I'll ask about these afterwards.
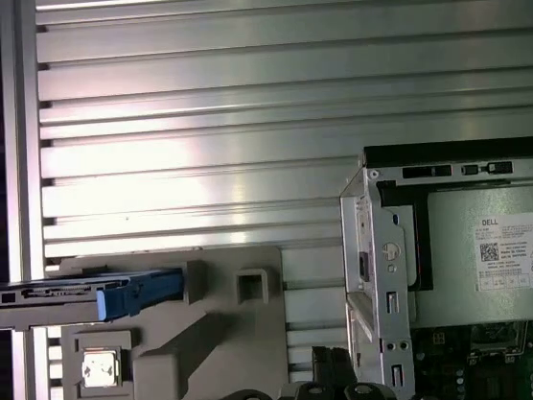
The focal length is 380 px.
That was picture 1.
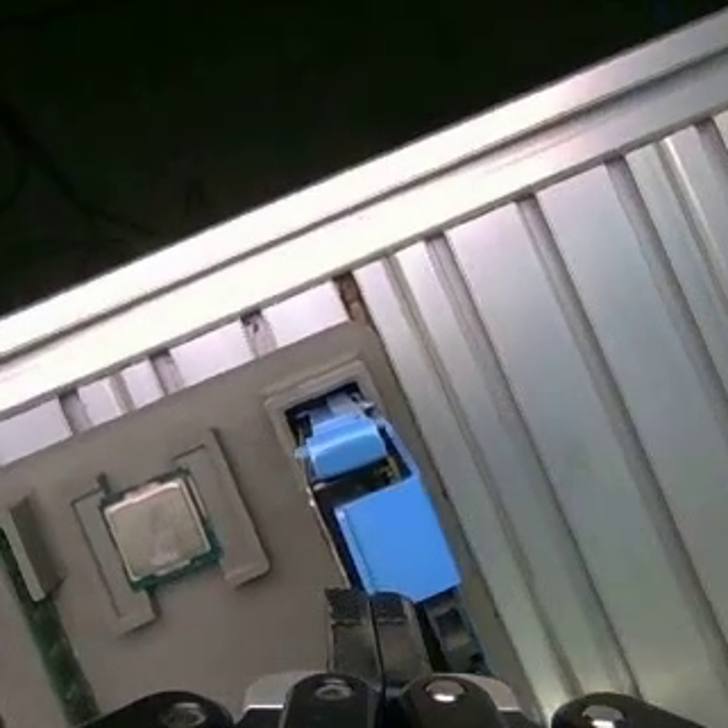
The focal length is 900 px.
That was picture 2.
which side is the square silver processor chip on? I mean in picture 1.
left
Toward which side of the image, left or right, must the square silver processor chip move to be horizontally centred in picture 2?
right
